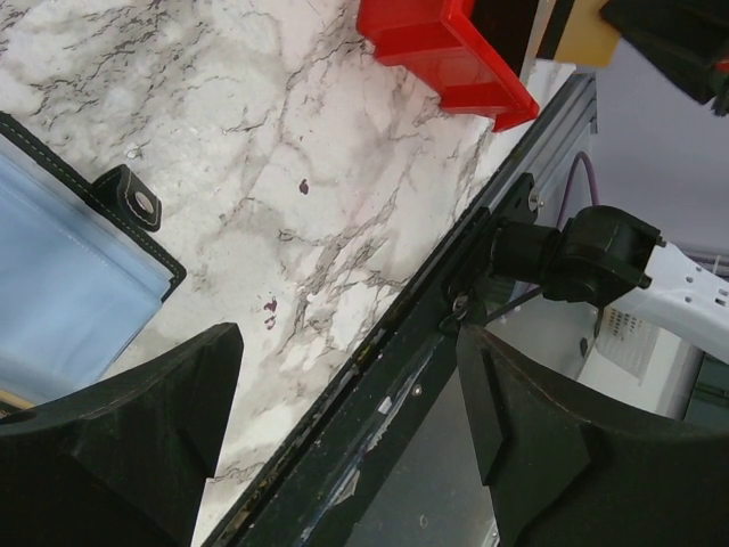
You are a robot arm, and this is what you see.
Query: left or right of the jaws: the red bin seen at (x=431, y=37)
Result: Right.
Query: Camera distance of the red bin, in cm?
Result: 26.0cm.
